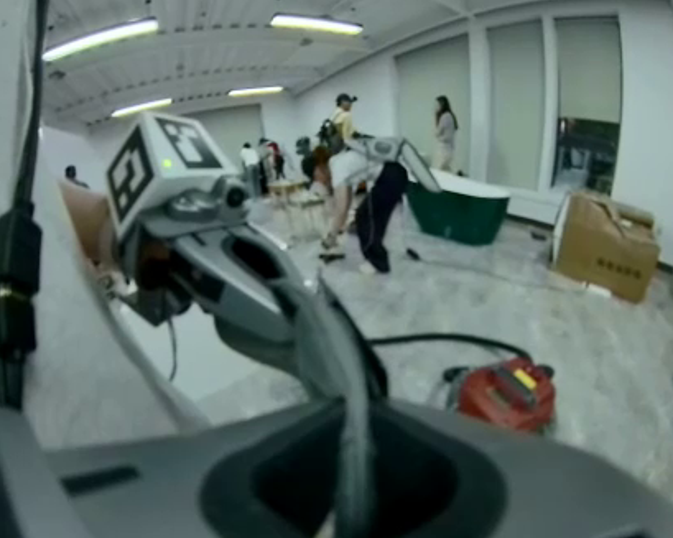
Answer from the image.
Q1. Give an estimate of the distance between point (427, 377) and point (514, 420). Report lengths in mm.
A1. 662 mm

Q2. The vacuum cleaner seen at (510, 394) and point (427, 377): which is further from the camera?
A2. point (427, 377)

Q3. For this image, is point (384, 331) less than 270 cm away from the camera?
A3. yes

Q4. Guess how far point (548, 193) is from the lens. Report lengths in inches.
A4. 94.4 in

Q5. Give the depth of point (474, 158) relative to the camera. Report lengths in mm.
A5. 3075 mm

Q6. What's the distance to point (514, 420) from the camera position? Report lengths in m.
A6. 0.415 m

